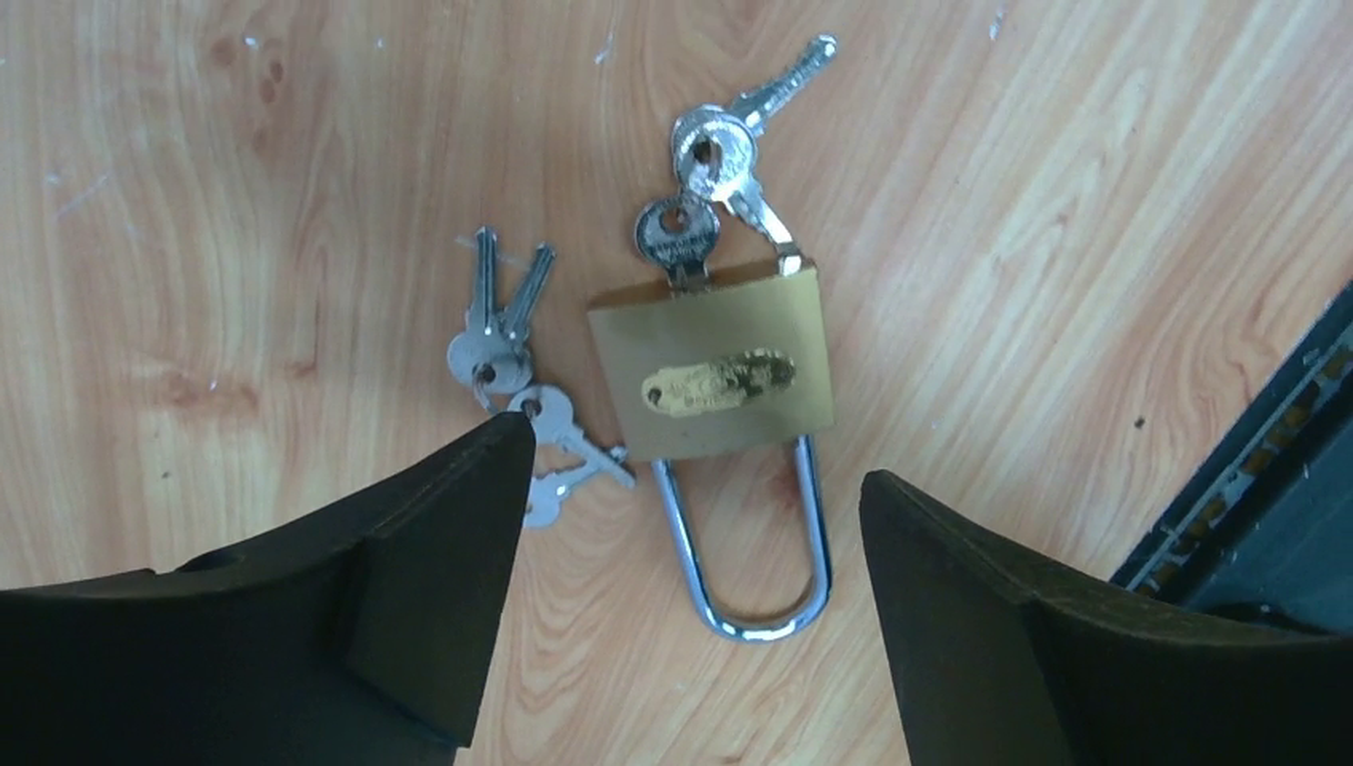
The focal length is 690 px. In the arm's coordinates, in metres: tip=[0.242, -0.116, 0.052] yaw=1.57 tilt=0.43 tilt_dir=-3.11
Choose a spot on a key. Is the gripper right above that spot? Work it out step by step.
Key: pixel (548, 406)
Going straight down, the gripper lands at: (689, 408)
Gap right in the picture ≈ -0.039 m
Gap up in the picture ≈ -0.005 m
Picture right, in the arm's axes = (cos(yaw), sin(yaw)) = (cos(1.57), sin(1.57)) = (0.001, 1.000)
Picture up, in the arm's axes = (-sin(yaw), cos(yaw)) = (-1.000, 0.001)
Move = gap right × picture right + gap up × picture up = -0.039 × (0.001, 1.000) + (-0.005) × (-1.000, 0.001) = (0.005, -0.039) m
New position = tip + move = (0.242, -0.116) + (0.005, -0.039) = (0.247, -0.155) m
Distance to move = √(0.005² + (-0.039)²) = 0.039 m
Lined up (within 0.02 m)? 0.039 ≥ 0.02, so no
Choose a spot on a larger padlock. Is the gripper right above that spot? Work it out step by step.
Larger padlock: pixel (717, 371)
Going straight down, the gripper lands at: (689, 408)
Gap right in the picture ≈ 0.007 m
Gap up in the picture ≈ 0.011 m
Picture right, in the arm's axes = (cos(yaw), sin(yaw)) = (cos(1.57), sin(1.57)) = (0.001, 1.000)
Picture up, in the arm's axes = (-sin(yaw), cos(yaw)) = (-1.000, 0.001)
Move = gap right × picture right + gap up × picture up = 0.007 × (0.001, 1.000) + 0.011 × (-1.000, 0.001) = (-0.011, 0.007) m
New position = tip + move = (0.242, -0.116) + (-0.011, 0.007) = (0.231, -0.109) m
Distance to move = √((-0.011)² + 0.007²) = 0.013 m
Lined up (within 0.02 m)? 0.013 < 0.02, so yes
